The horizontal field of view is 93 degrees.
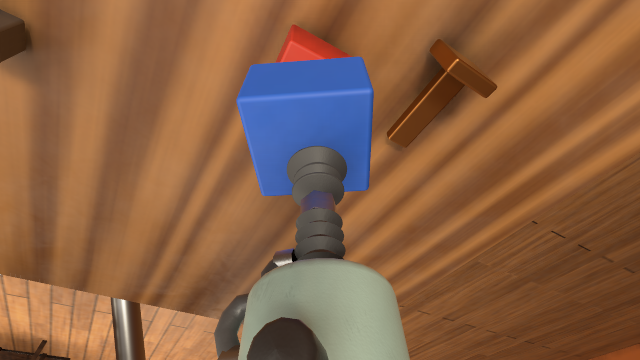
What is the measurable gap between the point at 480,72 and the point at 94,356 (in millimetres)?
3434

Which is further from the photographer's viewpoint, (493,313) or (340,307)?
(493,313)

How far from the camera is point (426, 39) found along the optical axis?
8.11 inches

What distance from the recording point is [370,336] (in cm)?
6.0

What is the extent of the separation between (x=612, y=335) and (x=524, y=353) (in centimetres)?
67.4

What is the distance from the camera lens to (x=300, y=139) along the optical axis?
0.115m

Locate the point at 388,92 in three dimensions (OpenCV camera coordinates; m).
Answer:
(0.052, -0.066, 0.231)

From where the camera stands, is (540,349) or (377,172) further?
(540,349)

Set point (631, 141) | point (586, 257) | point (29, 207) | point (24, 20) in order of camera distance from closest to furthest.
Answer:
point (24, 20)
point (631, 141)
point (29, 207)
point (586, 257)

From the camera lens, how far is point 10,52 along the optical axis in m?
0.191

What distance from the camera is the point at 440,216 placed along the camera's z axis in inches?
12.91

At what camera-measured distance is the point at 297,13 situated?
0.194m

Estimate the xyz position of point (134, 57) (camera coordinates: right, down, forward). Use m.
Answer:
(-0.128, -0.084, 0.209)

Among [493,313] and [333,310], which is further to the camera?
[493,313]

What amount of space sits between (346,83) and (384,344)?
0.267 ft

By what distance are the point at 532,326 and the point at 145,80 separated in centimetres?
300.7

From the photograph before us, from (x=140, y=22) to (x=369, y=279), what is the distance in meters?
0.217

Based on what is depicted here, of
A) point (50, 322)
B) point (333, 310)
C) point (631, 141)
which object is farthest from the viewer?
point (50, 322)

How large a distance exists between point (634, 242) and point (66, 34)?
2388 mm

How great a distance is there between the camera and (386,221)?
33.1 cm

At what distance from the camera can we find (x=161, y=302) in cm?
43.9

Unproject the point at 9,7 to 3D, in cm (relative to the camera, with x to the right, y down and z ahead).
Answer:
(-19.2, -10.6, 18.7)

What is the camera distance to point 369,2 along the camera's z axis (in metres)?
0.190
